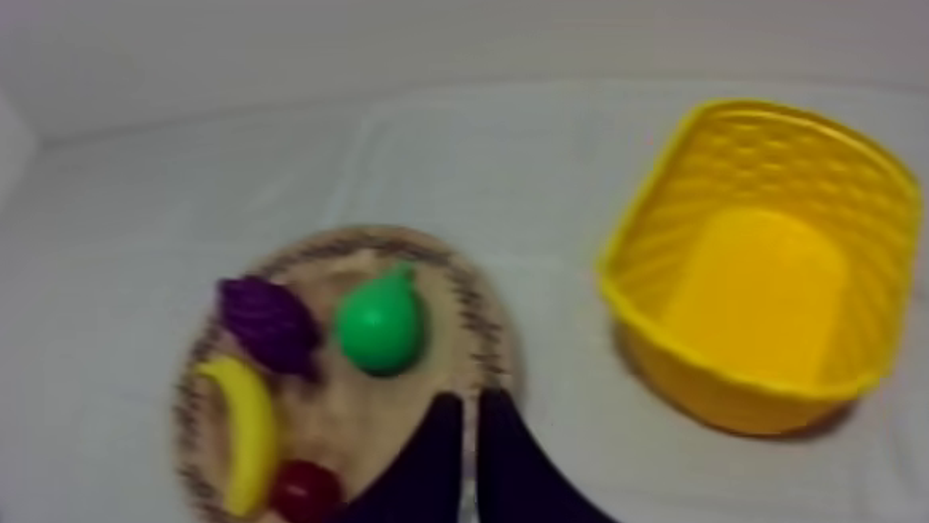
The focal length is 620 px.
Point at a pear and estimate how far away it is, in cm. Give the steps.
Location: (376, 326)
Endpoints: (361, 283), (409, 367)
Apparent span = sqrt((409 - 361)^2 + (367 - 283)^2) = 97 px
Physical span ≈ 7.0 cm
Depth = focal length * physical span / apparent span = 620 * 7.0 / 97 = 44.7 cm
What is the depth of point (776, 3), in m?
0.499
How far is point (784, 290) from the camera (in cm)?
42.9
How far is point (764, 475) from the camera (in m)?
0.364
